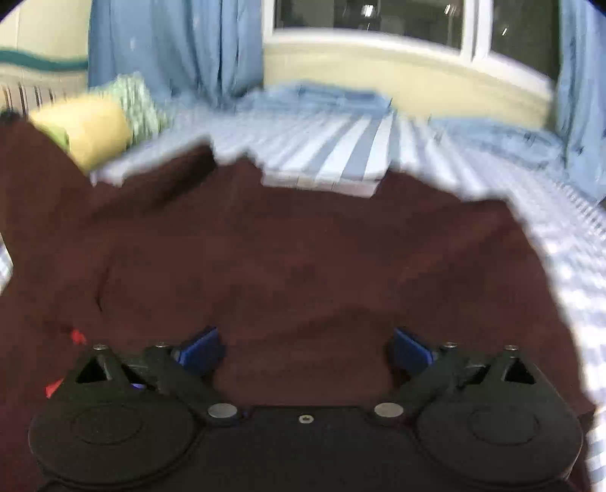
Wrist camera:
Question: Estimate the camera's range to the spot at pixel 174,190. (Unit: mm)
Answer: About 308 mm

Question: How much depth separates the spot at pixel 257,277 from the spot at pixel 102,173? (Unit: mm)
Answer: About 228 mm

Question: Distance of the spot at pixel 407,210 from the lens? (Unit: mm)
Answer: About 293 mm

